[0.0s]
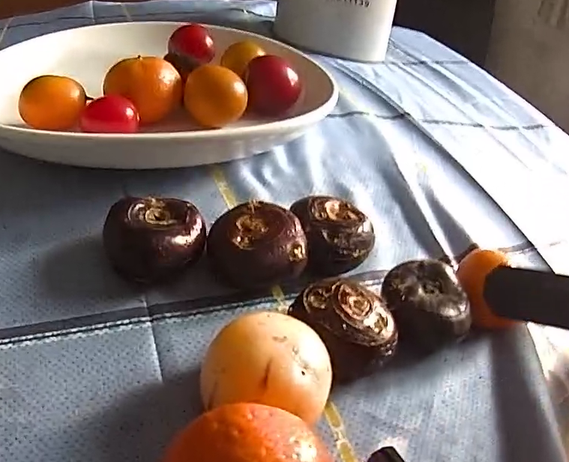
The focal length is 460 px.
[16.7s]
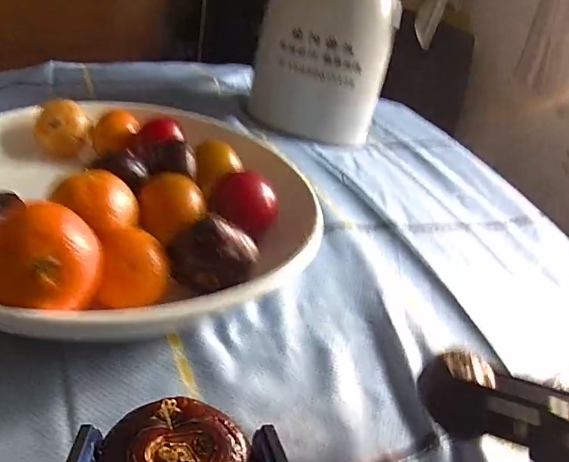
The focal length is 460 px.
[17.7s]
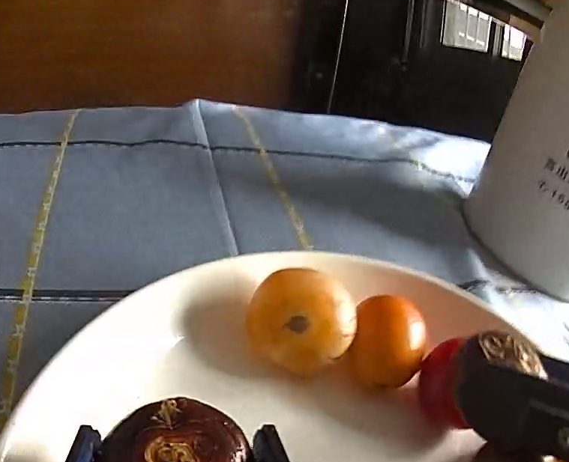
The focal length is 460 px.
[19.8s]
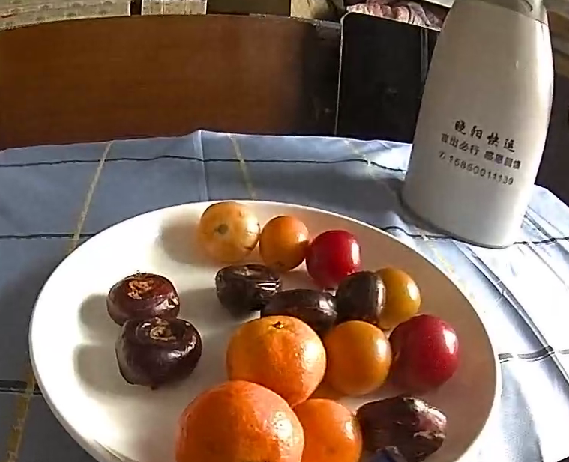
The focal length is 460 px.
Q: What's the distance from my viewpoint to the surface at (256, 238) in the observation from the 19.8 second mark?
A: around 12.4 inches
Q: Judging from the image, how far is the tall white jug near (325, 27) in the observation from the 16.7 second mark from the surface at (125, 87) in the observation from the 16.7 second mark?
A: around 9.3 inches
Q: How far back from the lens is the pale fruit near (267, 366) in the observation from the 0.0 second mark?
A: around 4.9 inches
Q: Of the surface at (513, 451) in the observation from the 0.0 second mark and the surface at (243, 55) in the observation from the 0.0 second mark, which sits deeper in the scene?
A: the surface at (243, 55) in the observation from the 0.0 second mark
